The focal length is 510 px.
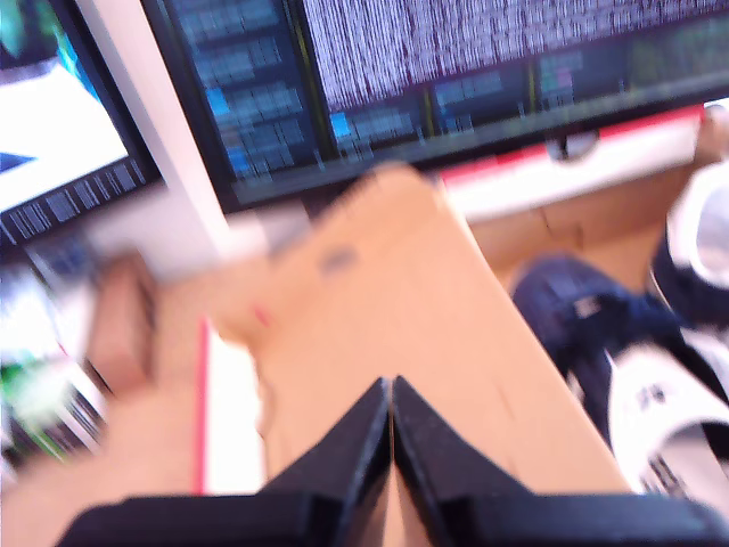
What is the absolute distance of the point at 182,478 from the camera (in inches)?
14.18

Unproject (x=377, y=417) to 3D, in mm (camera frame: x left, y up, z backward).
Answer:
(0, -28, -107)

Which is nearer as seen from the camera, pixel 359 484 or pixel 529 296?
pixel 359 484

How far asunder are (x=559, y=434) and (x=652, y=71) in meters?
0.318

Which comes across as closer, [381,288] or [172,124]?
[381,288]

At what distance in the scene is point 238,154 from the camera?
1.250 ft

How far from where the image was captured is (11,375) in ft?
1.226

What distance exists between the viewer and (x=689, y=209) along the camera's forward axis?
1.155 ft

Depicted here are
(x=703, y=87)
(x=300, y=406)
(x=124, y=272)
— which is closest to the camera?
(x=300, y=406)

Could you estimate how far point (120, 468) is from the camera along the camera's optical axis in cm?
37.4

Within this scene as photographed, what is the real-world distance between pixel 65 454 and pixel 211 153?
9.73 inches

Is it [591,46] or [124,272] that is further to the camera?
[124,272]

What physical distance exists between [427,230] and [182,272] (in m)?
0.309

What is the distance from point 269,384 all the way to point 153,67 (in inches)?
10.69

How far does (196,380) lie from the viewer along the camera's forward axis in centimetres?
43.1

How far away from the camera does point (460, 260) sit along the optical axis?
1.049 ft

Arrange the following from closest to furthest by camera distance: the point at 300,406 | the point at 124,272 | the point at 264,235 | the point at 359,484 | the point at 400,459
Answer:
the point at 359,484 → the point at 400,459 → the point at 300,406 → the point at 124,272 → the point at 264,235

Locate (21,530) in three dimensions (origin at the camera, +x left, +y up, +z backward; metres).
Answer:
(0.241, -0.167, -0.347)

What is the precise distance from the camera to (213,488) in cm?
30.6

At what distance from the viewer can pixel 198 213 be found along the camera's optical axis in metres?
0.515

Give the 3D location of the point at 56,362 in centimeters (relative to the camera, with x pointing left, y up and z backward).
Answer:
(24.3, -6.0, -39.3)

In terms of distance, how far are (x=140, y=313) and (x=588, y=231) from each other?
0.396 metres

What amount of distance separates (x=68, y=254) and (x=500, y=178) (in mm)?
392
